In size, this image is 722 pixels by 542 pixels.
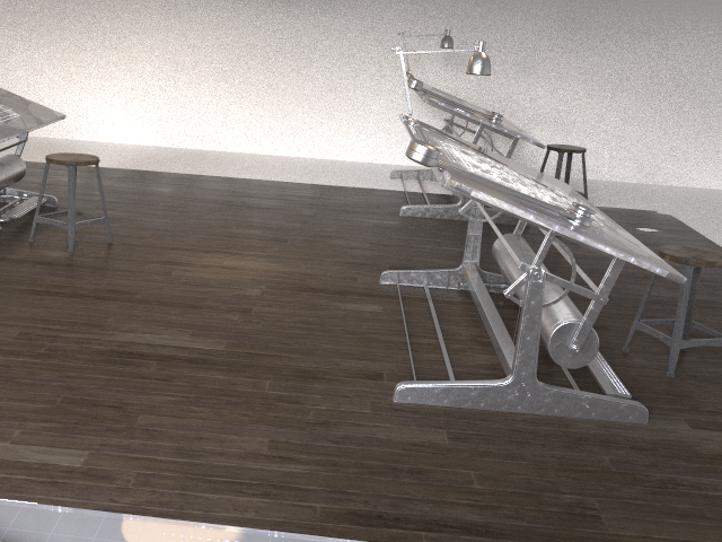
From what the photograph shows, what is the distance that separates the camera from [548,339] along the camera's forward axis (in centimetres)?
398

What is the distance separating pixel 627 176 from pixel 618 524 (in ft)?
24.4

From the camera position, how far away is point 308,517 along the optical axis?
2992mm

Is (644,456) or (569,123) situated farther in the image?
(569,123)

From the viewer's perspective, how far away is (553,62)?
987cm

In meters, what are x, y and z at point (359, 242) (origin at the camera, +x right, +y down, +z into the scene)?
(-0.01, -0.19, 6.58)

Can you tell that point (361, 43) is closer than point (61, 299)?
No

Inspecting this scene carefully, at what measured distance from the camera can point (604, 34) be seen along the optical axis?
32.2 ft

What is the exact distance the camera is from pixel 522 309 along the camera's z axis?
12.7 ft

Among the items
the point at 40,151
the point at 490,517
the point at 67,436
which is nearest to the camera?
the point at 490,517

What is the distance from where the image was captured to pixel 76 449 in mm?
3257

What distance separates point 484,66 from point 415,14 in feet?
17.8

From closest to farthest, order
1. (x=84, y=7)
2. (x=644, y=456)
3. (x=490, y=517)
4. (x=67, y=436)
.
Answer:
(x=490, y=517) → (x=67, y=436) → (x=644, y=456) → (x=84, y=7)

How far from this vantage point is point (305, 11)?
31.8 feet

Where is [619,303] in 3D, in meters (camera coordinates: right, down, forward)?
(1.43, 0.17, 5.67)

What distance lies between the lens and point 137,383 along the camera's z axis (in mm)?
3860

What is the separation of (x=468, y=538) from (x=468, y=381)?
1041 millimetres

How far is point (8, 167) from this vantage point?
250 inches

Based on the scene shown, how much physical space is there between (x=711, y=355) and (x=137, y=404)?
110 inches

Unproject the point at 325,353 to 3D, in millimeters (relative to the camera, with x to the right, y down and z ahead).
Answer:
(-158, 363, 4400)

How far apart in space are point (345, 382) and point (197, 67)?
6.44 meters

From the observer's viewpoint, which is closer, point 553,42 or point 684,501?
point 684,501

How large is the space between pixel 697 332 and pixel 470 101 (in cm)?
514
